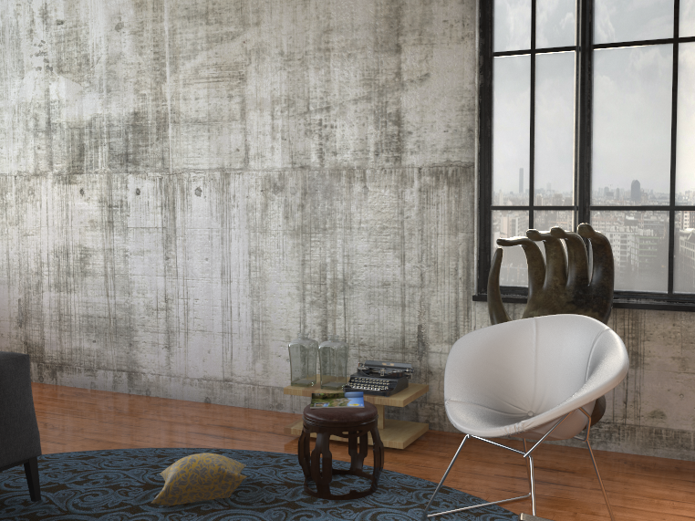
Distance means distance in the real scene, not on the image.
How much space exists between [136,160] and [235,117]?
3.34 ft

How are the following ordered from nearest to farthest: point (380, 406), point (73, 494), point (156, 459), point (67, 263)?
point (73, 494) < point (156, 459) < point (380, 406) < point (67, 263)

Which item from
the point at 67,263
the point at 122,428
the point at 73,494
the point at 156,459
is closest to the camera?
the point at 73,494

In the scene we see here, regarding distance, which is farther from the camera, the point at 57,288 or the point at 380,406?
the point at 57,288

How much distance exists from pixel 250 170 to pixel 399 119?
1.28 m

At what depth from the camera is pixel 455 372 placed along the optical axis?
415cm

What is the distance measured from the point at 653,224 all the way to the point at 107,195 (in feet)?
14.3

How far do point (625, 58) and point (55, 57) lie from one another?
470 cm

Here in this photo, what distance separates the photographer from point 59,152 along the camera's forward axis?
7.04 meters

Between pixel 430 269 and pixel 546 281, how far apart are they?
3.27ft

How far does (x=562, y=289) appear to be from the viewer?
482 centimetres

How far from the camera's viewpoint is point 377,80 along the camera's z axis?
18.8 feet

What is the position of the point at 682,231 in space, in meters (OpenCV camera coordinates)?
(2.10, -0.18, 5.01)

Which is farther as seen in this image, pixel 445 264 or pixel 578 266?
pixel 445 264

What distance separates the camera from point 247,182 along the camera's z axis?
624 cm

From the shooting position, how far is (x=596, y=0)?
5138 mm

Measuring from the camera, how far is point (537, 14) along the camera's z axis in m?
5.31

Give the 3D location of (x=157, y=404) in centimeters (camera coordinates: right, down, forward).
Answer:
(-152, 115, 651)

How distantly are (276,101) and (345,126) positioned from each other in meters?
0.61

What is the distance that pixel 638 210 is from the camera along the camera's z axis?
511cm

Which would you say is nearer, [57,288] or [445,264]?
[445,264]

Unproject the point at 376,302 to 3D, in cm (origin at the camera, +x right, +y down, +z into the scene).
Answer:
(21, 30, 584)

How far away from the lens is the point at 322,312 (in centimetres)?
604
